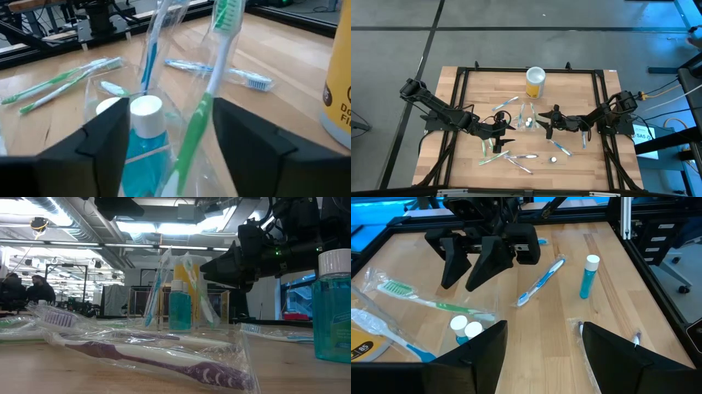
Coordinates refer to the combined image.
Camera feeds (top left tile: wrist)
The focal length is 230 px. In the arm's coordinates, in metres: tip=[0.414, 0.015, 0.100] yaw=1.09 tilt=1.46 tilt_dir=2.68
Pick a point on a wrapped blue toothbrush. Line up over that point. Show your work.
Wrapped blue toothbrush: at (164, 22)
Going straight down, the gripper lands at: (184, 165)
Offset right in the picture ≈ 0.002 m
Offset up in the picture ≈ 0.088 m
Picture right, in the arm's axes = (cos(yaw), sin(yaw)) = (cos(1.09), sin(1.09)) = (0.462, 0.887)
Picture up, in the arm's axes = (-sin(yaw), cos(yaw)) = (-0.887, 0.462)
Move = offset right · picture right + offset up · picture up = 0.002 · (0.462, 0.887) + 0.088 · (-0.887, 0.462) = (-0.077, 0.042) m
Goal = tip + move = (0.414, 0.015) + (-0.077, 0.042) = (0.337, 0.057) m
Distance to move = √((-0.077)² + 0.042²) = 0.088 m
Lined up already (within 0.02 m)? 0.088 ≥ 0.02, so no
